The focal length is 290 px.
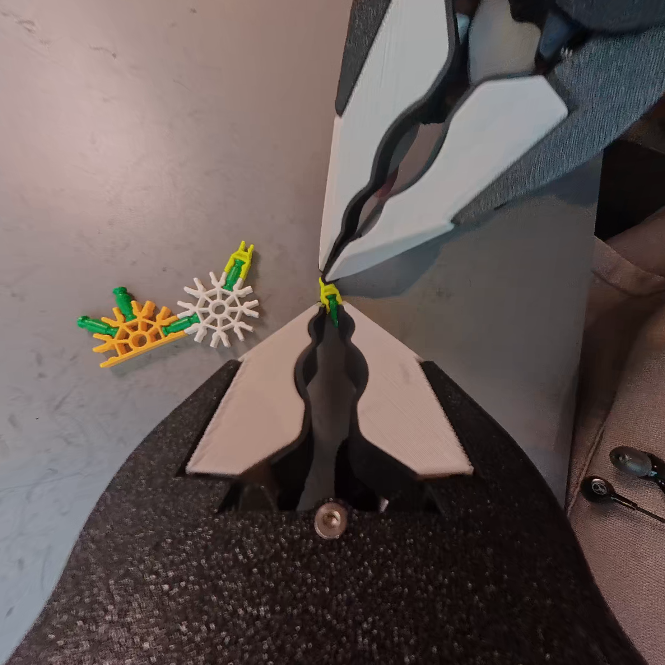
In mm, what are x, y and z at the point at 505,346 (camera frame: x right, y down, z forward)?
(104, 9, 173)

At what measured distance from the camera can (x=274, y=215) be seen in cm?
16.3

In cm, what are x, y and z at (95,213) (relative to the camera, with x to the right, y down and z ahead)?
(-11.9, -5.9, 14.7)

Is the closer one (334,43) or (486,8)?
(486,8)

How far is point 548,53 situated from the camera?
80 millimetres

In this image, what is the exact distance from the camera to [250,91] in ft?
0.563

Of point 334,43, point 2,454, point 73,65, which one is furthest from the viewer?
point 334,43

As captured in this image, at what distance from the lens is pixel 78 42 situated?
0.159 meters

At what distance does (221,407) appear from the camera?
7.9 centimetres

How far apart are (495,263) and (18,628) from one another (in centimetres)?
28.9

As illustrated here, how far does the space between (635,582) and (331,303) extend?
18.8cm

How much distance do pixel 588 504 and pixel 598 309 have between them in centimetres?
12.3

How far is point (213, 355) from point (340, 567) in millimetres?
121

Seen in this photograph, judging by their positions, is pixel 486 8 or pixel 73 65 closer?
pixel 486 8

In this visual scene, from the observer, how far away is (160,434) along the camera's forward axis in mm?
72

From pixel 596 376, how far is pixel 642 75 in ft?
0.547

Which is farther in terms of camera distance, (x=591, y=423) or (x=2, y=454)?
(x=591, y=423)

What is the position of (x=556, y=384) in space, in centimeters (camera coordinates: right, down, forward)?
(13.7, 3.2, 17.5)

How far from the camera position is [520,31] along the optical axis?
0.092 meters

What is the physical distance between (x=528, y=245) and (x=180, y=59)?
0.236 metres

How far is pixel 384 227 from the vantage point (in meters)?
0.119

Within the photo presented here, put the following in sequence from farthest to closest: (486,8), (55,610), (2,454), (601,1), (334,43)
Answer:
(334,43)
(2,454)
(486,8)
(601,1)
(55,610)

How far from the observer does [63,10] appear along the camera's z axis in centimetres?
16.0
